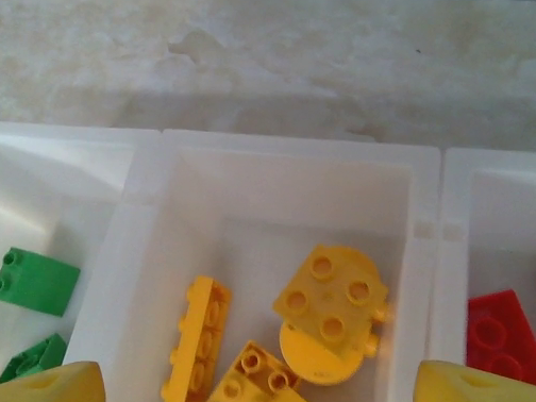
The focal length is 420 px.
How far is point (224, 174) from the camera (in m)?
0.198
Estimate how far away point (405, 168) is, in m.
0.161
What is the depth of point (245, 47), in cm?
30.6
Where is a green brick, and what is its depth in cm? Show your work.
Position in the image: (34, 281)
Edge pixels: (26, 307), (42, 255)
Size in the image = √((42 - 26)² + (307 - 255)²) = 54 px
Physical size ≈ 3.1 cm
Depth = focal length × physical size / size in the image = 420 × 3.1 / 54 = 24.1 cm
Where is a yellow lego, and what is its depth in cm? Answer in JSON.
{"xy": [185, 392], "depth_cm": 19.2}
